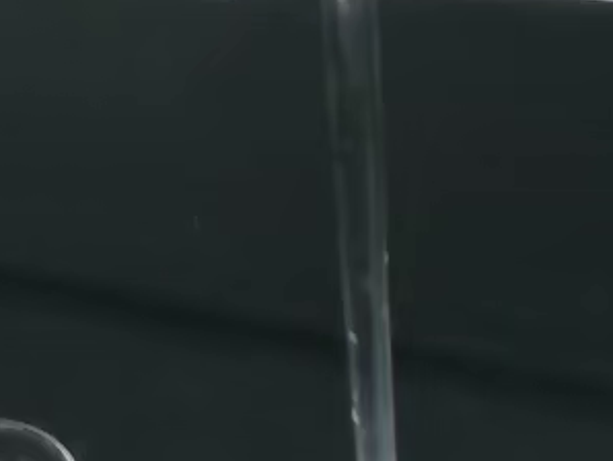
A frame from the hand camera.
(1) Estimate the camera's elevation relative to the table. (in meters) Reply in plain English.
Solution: The camera is at 0.404 m.
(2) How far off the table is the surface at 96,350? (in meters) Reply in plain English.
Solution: Its height is 0.000 m.
